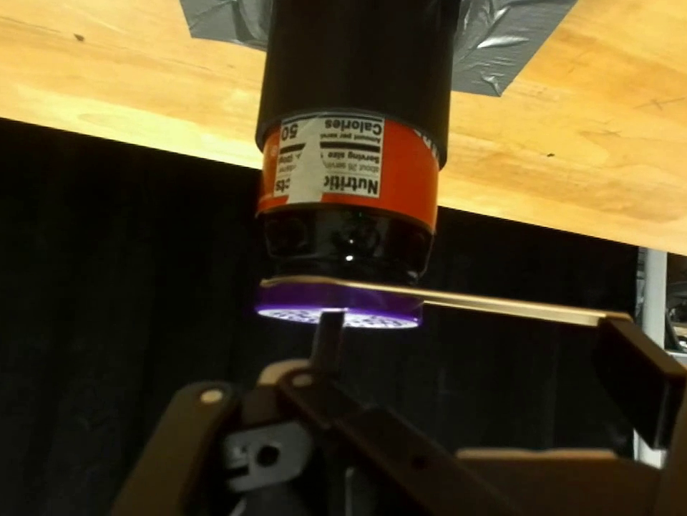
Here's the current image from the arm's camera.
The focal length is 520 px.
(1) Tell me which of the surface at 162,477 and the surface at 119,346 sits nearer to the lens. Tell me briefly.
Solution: The nearer one is the surface at 162,477.
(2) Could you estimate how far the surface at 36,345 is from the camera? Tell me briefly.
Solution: 611 mm from the camera.
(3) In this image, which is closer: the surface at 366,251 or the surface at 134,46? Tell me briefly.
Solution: The surface at 366,251 is nearer the lens.
